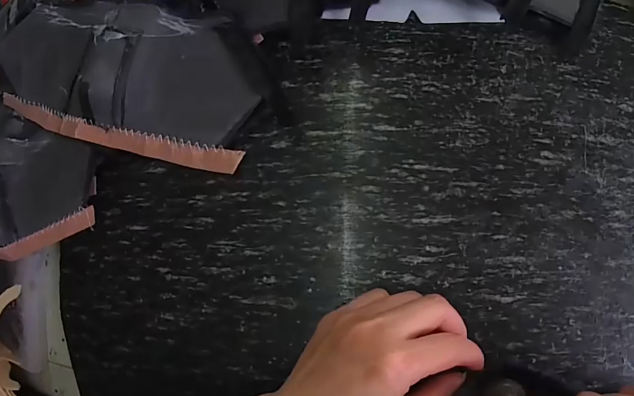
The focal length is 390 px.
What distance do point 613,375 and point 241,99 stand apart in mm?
324

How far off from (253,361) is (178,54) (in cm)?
22.8

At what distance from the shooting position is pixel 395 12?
0.267 metres

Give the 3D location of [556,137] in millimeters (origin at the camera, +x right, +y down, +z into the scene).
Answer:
(160, -47, 224)

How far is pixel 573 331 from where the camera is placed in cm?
19.8

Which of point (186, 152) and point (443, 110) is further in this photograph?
point (186, 152)

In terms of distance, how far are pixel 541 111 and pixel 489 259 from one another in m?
0.113

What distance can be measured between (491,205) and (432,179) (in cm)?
4.2

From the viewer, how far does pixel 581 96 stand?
0.740 ft

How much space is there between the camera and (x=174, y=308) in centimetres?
26.4

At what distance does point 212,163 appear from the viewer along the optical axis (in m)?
0.267

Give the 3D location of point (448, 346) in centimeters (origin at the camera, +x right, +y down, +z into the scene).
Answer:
(6.3, 7.2, 16.9)

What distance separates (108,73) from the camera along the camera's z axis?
25.4 centimetres

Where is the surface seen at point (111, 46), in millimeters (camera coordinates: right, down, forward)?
(-167, -122, 254)

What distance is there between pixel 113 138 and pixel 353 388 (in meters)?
0.256

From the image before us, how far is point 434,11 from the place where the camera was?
261mm

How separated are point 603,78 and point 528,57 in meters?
0.065

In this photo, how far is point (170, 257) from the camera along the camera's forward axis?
272mm

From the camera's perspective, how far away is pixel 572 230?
210 mm
